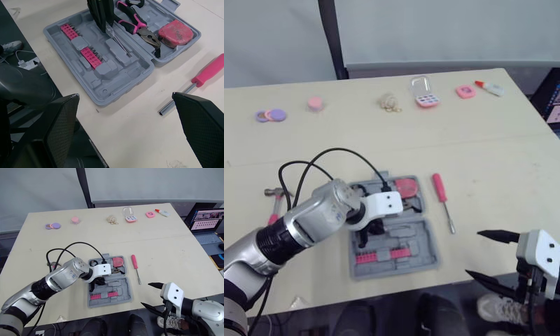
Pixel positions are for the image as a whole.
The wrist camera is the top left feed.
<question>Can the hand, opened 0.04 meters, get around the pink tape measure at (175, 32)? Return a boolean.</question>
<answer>false</answer>
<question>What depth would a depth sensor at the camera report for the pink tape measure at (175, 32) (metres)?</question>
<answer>0.267 meters</answer>
